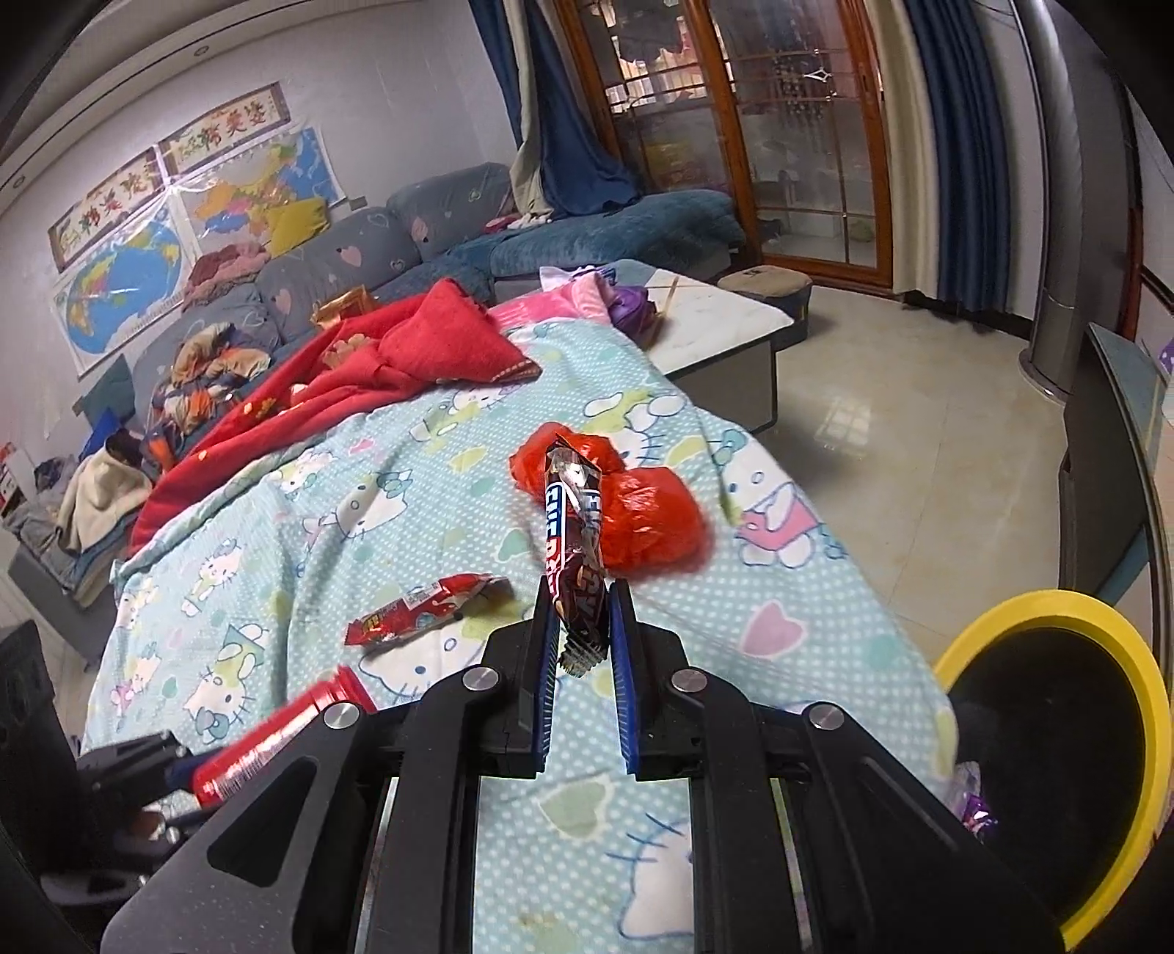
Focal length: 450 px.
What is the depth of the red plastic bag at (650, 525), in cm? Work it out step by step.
Real size ≈ 5.2 cm
Edges: (640, 468), (657, 566)
Apparent size = √((657 − 640)² + (566 − 468)²) = 99 px
Depth = focal length × real size / apparent size = 450 × 5.2 / 99 = 23.6 cm
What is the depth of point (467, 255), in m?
2.140
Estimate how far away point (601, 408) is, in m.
0.365
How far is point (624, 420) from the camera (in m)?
0.342
